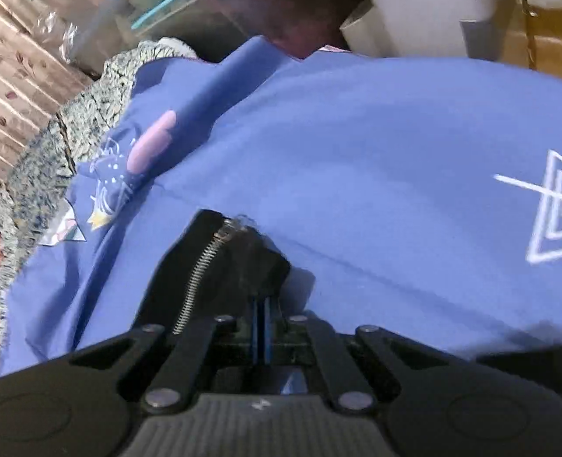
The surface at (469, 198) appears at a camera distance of 20.4 centimeters.
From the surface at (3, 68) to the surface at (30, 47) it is 12.6 centimeters.
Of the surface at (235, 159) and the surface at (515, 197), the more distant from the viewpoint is the surface at (235, 159).
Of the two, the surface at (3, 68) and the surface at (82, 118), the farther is the surface at (3, 68).
